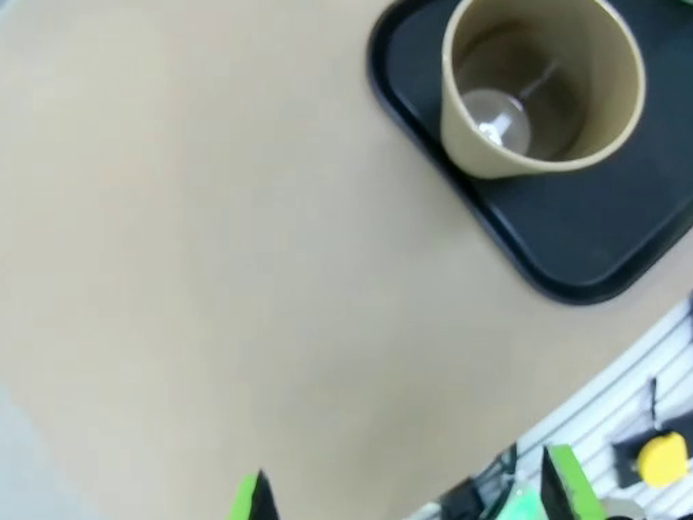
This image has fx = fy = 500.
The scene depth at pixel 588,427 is 48 centimeters.
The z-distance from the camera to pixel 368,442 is 36 centimeters.
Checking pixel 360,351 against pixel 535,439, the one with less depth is pixel 360,351.
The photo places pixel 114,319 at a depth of 38 centimeters.
